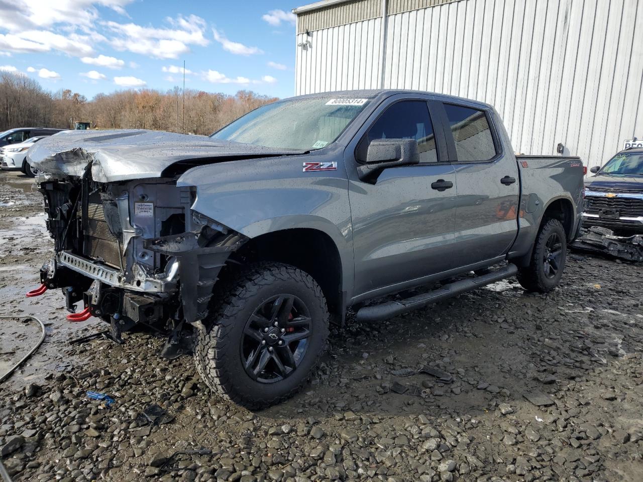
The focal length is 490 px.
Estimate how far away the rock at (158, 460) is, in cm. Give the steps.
Edge pixels: (151, 466), (165, 453)
Actual size ≈ 9.1 cm
Size in pixels = √((165 - 151)² + (466 - 453)²) = 19 px
Depth = focal length · actual size / size in pixels = 490 · 9.1 / 19 = 234.7 cm
